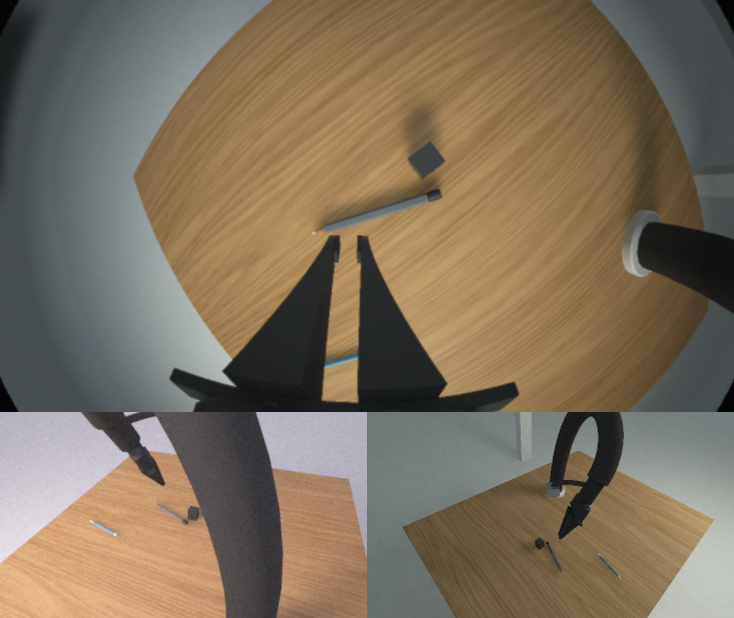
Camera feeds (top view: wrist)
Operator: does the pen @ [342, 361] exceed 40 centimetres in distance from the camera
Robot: No.
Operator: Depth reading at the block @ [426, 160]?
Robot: About 21.7 centimetres from the camera.
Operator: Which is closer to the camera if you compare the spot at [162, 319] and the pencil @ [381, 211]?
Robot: The nearer one is the pencil @ [381, 211].
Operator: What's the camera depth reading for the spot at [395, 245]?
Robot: 25.8 centimetres.
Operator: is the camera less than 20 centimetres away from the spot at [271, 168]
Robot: No.
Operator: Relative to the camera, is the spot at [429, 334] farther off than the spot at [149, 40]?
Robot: No.
